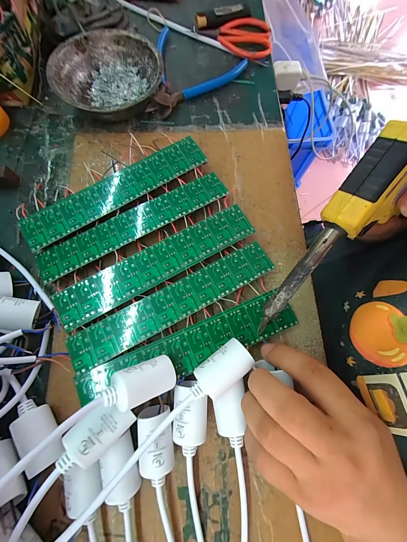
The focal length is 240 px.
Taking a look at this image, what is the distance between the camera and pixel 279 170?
291 millimetres

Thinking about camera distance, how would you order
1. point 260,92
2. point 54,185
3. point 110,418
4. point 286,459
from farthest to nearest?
point 260,92, point 54,185, point 110,418, point 286,459

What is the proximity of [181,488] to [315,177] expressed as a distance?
1.498 m

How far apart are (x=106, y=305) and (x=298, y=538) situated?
25.0 cm

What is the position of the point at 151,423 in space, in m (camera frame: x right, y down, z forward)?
(-0.040, 0.118, 0.186)

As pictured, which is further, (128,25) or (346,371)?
(128,25)

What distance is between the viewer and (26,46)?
28.2 centimetres

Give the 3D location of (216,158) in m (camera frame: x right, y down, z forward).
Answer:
(0.015, -0.135, 0.290)

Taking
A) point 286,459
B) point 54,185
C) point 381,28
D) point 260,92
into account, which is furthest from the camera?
point 381,28

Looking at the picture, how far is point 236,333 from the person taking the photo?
0.730ft

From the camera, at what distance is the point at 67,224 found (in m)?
0.241

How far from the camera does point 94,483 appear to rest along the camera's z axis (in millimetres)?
177

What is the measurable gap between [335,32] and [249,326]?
236.7 cm

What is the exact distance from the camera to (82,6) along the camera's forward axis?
335mm

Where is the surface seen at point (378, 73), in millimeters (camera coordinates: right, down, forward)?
(1057, -1191, 1457)

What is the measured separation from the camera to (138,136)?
0.292 m

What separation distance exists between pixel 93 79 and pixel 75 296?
287 millimetres

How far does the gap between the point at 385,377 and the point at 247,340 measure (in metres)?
0.107

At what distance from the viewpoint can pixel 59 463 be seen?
0.162 m

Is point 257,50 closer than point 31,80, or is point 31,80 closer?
point 31,80

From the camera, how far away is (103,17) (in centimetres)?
33.4

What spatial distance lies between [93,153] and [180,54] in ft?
0.651
